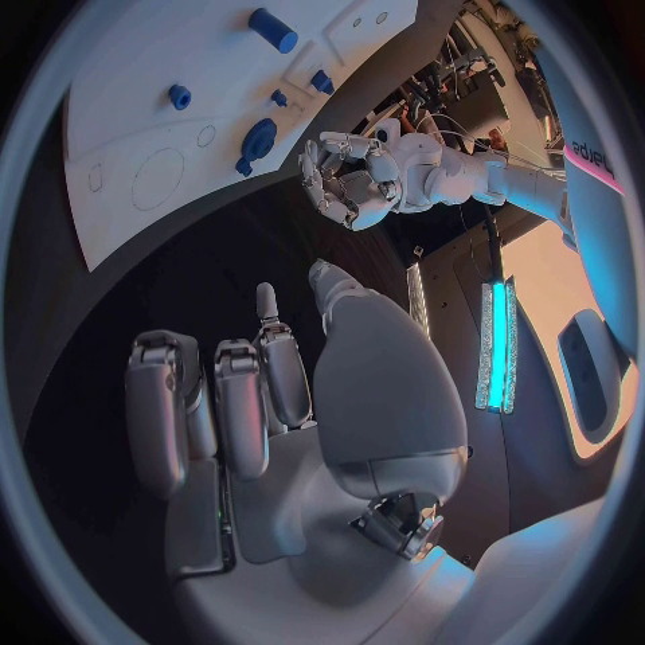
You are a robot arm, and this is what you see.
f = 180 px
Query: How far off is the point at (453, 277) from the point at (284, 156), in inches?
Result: Roughly 114.7 in
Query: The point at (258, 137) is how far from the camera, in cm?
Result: Roughly 19.3 cm
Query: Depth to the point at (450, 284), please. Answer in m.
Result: Roughly 2.279 m
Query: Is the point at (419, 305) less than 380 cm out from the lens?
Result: Yes
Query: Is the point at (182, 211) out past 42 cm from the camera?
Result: No
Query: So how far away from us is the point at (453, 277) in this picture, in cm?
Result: Roughly 228.5 cm
